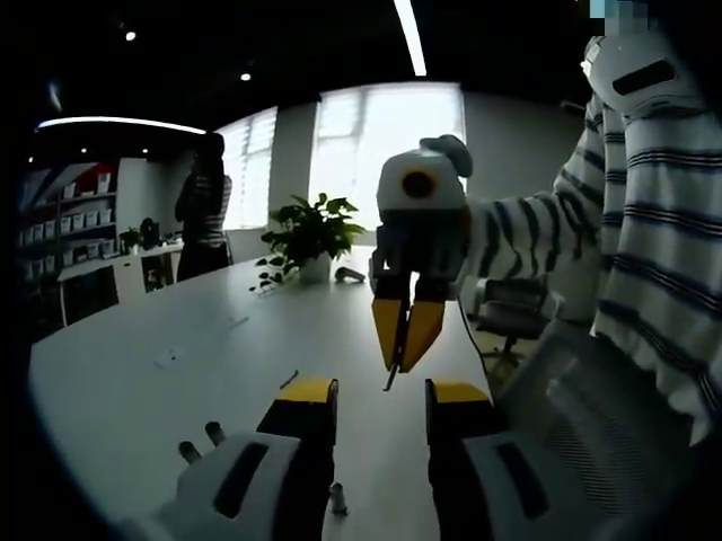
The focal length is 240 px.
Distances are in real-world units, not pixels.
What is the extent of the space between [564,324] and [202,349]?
25.45 inches

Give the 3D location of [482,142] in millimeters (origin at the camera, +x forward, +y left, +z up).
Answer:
(2042, -1096, 1395)

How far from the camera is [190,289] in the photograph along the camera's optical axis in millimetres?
739

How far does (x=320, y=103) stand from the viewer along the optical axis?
2391 millimetres

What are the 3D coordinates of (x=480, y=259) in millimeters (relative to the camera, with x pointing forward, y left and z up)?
(265, -122, 20)

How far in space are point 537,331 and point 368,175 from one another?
2218 millimetres

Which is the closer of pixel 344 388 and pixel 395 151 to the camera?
pixel 344 388

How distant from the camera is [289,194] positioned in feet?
8.87

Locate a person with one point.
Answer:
(204, 203)

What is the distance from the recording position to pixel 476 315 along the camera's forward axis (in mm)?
1433

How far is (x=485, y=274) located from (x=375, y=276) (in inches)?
6.67

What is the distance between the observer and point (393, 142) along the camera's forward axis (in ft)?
7.64

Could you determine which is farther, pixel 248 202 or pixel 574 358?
pixel 248 202

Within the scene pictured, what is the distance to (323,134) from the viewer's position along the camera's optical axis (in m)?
2.49

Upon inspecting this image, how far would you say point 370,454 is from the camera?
22.4 centimetres

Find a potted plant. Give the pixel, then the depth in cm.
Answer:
(306, 231), 88.0 cm

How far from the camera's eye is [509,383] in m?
0.30

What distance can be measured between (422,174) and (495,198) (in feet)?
7.94

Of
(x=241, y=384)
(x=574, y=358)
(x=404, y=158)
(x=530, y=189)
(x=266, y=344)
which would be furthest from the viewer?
(x=530, y=189)
